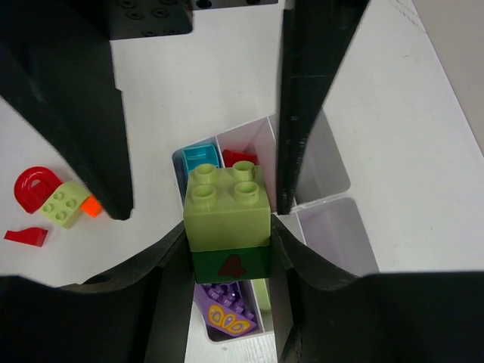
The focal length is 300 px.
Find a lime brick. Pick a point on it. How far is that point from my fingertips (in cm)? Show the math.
Where the fingertips would meet: pixel (232, 222), depth ≈ 14.9 cm
Lime brick: pixel (228, 209), depth ≈ 10.8 cm
Forward = object depth - fingertip depth = 10.8 - 14.9 = -4.1 cm
Right of the fingertips ≈ 0.0 cm
Down from the fingertips ≈ -1.0 cm
Distance = √(forward² + right² + down²) = √((-4.1)² + 0.0² + (-1.0)²) = 4.2 cm
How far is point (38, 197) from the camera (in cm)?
32.4
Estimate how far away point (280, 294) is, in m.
0.09
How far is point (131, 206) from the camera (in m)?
0.13
